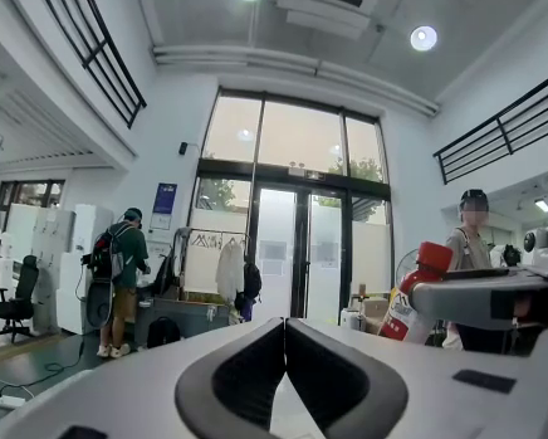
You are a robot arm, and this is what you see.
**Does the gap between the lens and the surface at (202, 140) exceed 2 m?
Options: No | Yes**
Yes

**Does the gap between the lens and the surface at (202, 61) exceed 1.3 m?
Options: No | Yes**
Yes

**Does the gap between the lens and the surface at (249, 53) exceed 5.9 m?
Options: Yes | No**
No

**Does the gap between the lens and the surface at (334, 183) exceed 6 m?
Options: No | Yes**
No

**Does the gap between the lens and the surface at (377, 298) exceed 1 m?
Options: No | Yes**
Yes

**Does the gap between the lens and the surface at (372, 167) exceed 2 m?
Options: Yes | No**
Yes

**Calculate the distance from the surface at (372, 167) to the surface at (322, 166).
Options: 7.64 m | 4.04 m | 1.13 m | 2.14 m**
1.13 m

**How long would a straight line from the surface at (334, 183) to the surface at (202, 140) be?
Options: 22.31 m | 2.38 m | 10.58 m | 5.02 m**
2.38 m

